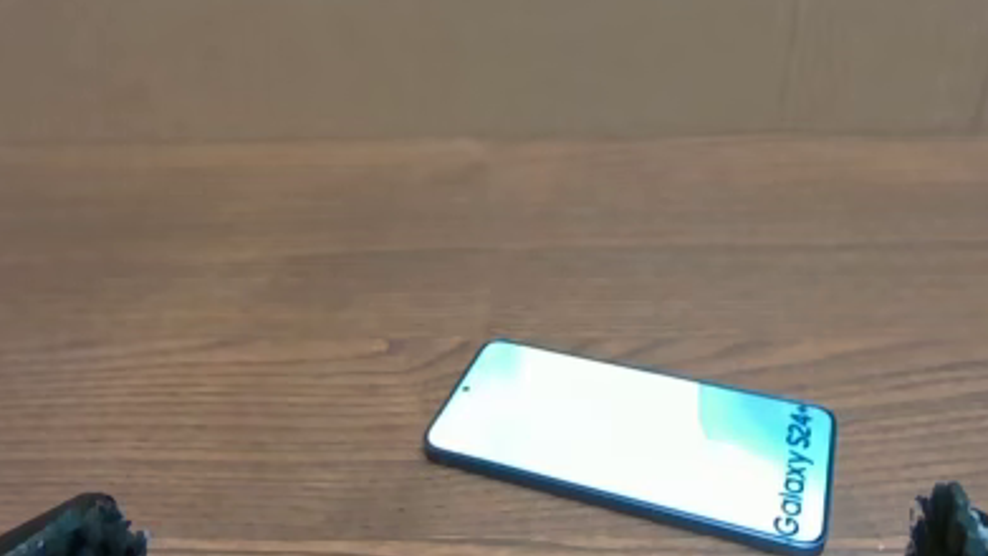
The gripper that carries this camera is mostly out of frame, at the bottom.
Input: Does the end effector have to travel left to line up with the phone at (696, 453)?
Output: no
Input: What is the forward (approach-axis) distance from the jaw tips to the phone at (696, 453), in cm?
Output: ~18.3 cm
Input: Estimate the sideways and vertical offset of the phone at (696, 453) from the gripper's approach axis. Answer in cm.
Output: 6.4 cm right, then 14.1 cm down
